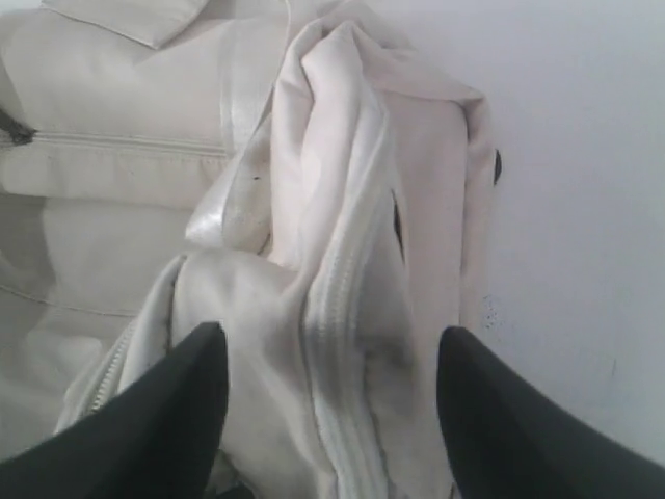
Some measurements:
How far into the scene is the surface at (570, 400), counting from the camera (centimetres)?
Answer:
It's about 25 cm away.
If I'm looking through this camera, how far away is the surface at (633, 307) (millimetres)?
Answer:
Estimated at 248 mm.
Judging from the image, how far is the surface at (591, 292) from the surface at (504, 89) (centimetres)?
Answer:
Approximately 11 cm.
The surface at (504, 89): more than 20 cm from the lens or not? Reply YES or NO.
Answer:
YES.
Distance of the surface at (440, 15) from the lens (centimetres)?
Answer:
The camera is 29 cm from the surface at (440, 15).
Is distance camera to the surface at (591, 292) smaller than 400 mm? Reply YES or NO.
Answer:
YES.
